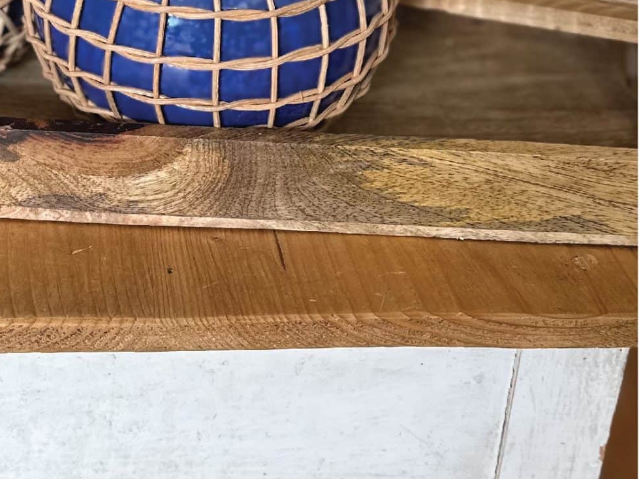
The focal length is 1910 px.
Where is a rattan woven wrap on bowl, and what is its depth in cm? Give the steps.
Position in the image: (146, 75)
Edges: (25, 8), (395, 24)
Size in the image = sqrt((395 - 25)^2 + (24 - 8)^2) = 370 px
Actual size: about 18.9 cm
Distance from the camera = focal length * actual size / size in the image = 1910 * 18.9 / 370 = 97.6 cm
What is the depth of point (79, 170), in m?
0.973
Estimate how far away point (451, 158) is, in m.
0.980
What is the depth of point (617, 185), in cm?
98.0
